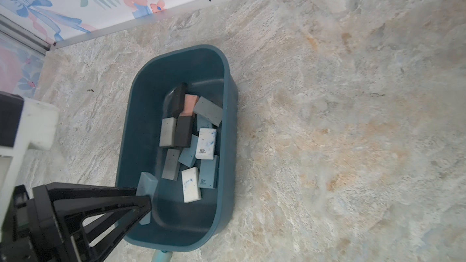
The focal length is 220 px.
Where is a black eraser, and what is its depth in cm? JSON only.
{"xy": [185, 120], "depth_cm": 33.5}
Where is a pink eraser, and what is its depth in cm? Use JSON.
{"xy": [191, 98], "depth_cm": 35.1}
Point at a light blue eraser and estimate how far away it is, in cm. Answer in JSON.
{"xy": [187, 157], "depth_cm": 32.9}
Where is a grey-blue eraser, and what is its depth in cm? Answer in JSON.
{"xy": [209, 167], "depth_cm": 31.3}
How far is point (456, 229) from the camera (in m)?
0.211
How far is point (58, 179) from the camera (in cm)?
45.8
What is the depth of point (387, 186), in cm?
24.0
